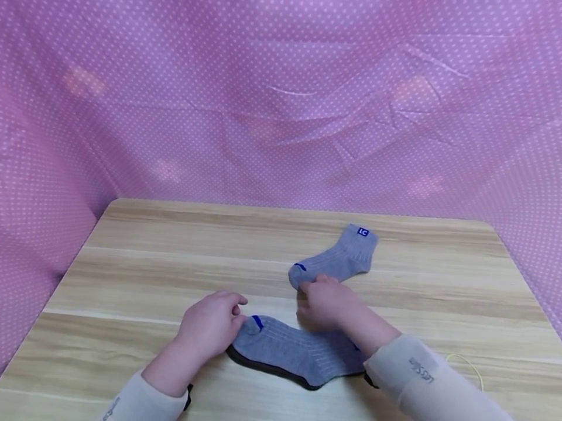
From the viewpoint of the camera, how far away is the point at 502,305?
0.62 meters

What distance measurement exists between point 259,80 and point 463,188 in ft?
1.77

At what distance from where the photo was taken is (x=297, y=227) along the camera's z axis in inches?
28.29

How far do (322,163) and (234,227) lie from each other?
275 millimetres

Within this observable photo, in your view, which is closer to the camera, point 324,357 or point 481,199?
point 324,357

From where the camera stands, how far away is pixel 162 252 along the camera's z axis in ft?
2.09

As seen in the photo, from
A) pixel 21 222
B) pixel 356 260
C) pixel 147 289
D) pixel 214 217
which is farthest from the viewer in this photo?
pixel 214 217

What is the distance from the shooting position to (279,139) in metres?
0.60

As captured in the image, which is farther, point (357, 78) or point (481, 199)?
point (481, 199)

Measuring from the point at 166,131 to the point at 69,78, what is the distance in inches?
7.42

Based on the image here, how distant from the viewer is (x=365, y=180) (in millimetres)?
697

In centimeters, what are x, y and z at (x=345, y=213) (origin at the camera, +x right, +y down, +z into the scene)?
(17.0, 1.0, 76.9)

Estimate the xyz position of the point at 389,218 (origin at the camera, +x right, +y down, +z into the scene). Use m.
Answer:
(0.282, 0.023, 0.768)

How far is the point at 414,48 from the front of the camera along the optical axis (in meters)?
0.48

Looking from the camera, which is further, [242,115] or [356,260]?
[356,260]

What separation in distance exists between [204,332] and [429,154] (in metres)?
0.58

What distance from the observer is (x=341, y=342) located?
51.0 centimetres

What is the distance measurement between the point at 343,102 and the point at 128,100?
1.353 feet

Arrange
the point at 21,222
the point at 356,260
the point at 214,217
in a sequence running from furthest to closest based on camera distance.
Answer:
the point at 214,217, the point at 356,260, the point at 21,222

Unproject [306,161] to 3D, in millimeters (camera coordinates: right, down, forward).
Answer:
(57, -124, 654)

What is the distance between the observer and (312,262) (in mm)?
643

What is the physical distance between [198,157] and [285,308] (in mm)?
418

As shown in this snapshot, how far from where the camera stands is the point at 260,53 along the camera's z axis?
0.45 m
